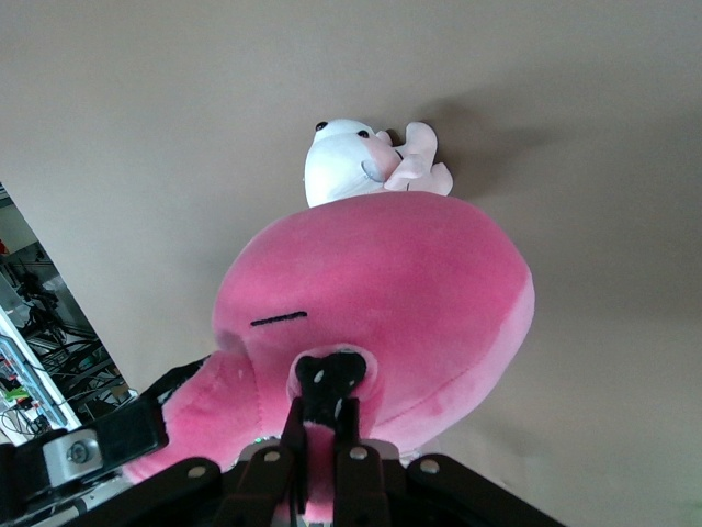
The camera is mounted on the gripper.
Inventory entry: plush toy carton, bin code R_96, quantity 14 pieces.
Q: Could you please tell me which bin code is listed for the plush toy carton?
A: The bin code listed for the plush toy carton is R_96.
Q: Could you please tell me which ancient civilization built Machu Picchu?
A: Machu Picchu was built by the Inca civilization in the 15th century.
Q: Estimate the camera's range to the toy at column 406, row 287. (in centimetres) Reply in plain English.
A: Somewhere near 18.0 centimeters.
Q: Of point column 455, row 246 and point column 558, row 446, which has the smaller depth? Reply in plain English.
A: Point column 455, row 246 is the nearer one.
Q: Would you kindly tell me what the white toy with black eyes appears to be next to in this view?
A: The large pink plush toy
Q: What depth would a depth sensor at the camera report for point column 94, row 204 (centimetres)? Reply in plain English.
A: 103.0 centimeters from the camera.
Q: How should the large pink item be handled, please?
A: Grip it gently, as it's soft.
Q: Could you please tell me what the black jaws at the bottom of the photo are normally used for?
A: They are normally used for gripping and holding objects so that they can be picked up and moved.
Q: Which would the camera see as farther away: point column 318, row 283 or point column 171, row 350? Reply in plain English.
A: Point column 171, row 350 is the farther one.
